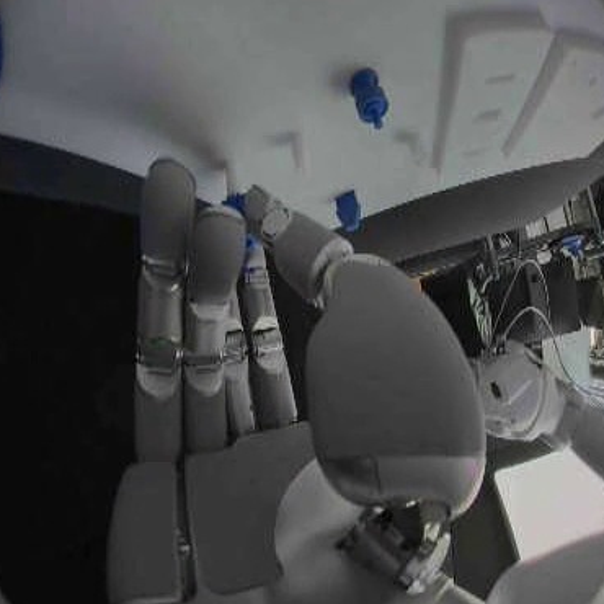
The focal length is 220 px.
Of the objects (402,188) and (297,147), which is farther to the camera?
(402,188)

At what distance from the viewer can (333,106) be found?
3.56 inches

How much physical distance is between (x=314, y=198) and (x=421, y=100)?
0.106 m

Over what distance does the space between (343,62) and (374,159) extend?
0.251 ft

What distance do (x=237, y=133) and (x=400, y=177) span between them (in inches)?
5.33

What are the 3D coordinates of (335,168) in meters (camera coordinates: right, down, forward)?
(0.024, -0.074, 0.141)

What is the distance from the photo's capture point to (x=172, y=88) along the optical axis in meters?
0.060

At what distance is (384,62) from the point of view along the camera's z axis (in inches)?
2.68

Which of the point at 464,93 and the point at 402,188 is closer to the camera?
the point at 464,93

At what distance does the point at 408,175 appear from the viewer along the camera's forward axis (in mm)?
161

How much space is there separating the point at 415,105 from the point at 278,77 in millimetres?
74

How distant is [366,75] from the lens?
0.234ft

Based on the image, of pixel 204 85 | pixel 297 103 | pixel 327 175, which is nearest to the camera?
pixel 204 85

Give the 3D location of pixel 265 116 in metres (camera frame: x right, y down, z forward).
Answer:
(-0.017, -0.070, 0.089)

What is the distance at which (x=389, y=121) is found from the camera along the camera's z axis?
103 mm

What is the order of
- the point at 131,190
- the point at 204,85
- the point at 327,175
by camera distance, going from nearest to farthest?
the point at 204,85
the point at 131,190
the point at 327,175

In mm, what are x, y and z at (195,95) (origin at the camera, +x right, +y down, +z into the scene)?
(-43, -67, 67)

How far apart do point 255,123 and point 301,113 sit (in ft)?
0.074

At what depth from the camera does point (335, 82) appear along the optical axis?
0.077 m

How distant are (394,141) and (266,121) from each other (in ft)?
0.268

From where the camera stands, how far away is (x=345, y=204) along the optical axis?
172 mm

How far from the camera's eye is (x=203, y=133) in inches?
3.42

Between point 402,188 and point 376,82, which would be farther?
point 402,188
